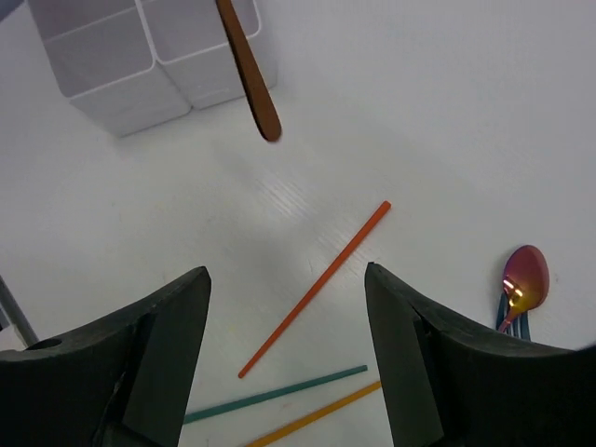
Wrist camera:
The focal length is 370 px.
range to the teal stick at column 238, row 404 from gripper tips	0.188m
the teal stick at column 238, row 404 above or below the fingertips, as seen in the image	below
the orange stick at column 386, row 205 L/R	right
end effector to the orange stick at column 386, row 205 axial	0.131m
